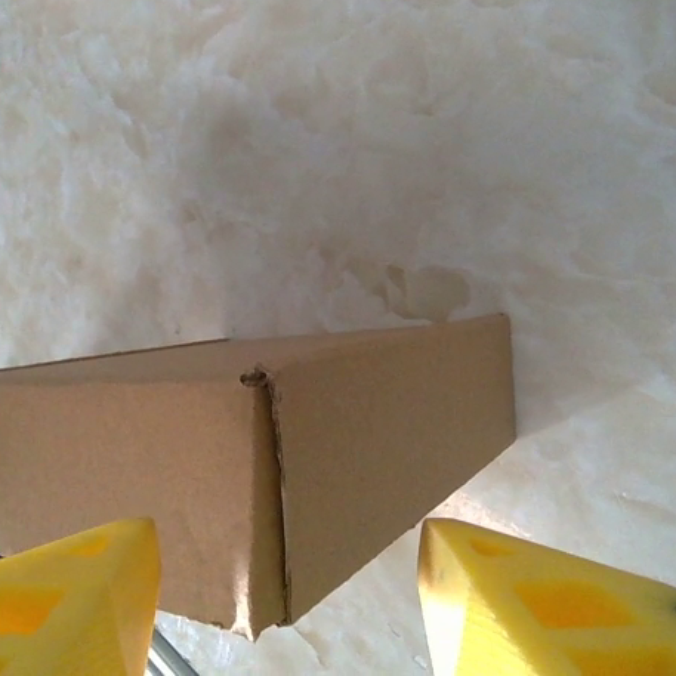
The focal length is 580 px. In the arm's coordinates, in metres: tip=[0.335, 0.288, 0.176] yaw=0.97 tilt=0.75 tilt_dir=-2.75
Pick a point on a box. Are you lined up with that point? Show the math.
Box: at (280, 457)
Where the gripper would land, going straight down: (549, 395)
Error right in the picture ≈ -0.013 m
Error up in the picture ≈ 0.010 m, after correcting for the viewing angle (in raw pixels, the point is below the landing spot)
Picture right, in the arm's axes = (cos(yaw), sin(yaw)) = (cos(0.97), sin(0.97)) = (0.565, 0.825)
Picture up, in the arm's axes = (-sin(yaw), cos(yaw)) = (-0.825, 0.565)
Move = error right × picture right + error up × picture up = -0.013 × (0.565, 0.825) + 0.010 × (-0.825, 0.565) = (-0.016, -0.005) m
Goal = tip + move = (0.335, 0.288) + (-0.016, -0.005) = (0.319, 0.283) m
Distance to move = √((-0.016)² + (-0.005)²) = 0.017 m
Lined up (within 0.02 m)? 0.017 < 0.02, so yes
